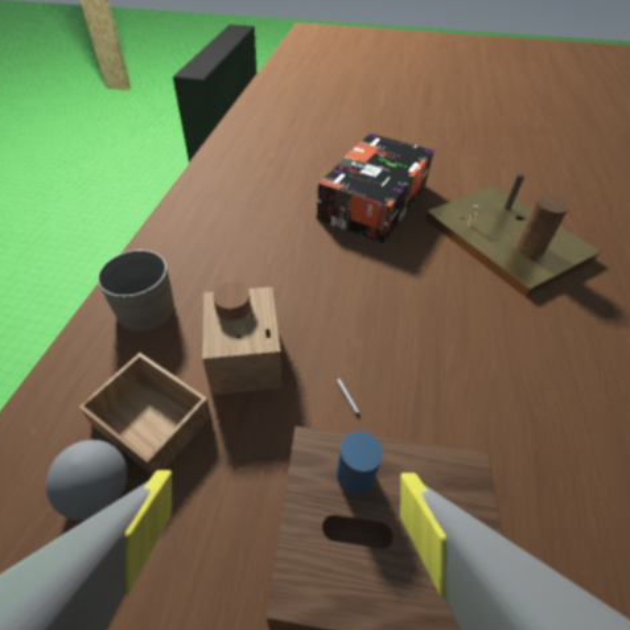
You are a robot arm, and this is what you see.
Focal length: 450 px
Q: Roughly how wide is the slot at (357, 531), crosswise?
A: About 0.016m
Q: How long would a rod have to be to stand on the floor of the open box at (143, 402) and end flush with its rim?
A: About 0.030m
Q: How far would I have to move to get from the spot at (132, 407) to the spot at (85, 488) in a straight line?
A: About 0.102m
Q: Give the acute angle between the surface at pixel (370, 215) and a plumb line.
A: About 0 deg
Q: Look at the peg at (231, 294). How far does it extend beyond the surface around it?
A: About 0.017m
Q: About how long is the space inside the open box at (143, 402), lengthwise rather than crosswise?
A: About 0.079m
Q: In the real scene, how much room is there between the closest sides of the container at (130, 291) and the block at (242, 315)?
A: About 0.049m
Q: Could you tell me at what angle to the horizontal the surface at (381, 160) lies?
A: About 0 deg
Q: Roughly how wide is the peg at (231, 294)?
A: About 0.034m
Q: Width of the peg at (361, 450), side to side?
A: About 0.026m
